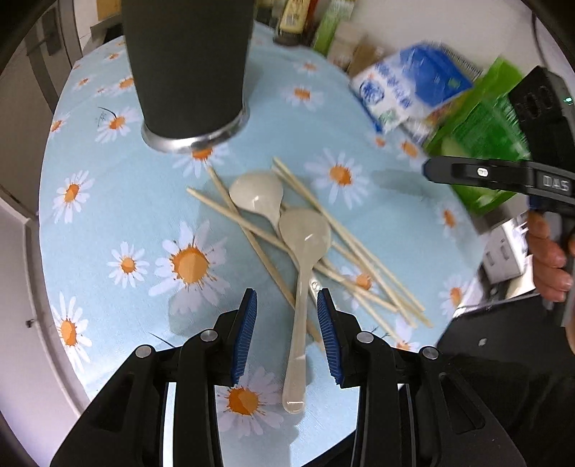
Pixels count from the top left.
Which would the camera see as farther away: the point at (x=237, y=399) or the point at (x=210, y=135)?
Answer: The point at (x=210, y=135).
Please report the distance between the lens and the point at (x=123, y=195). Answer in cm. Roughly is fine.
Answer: 15 centimetres.
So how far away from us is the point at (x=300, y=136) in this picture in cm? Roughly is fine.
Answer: 21 centimetres.
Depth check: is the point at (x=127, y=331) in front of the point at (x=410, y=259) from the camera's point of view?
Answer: Yes.
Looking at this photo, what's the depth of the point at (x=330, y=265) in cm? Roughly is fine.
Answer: 17 centimetres.
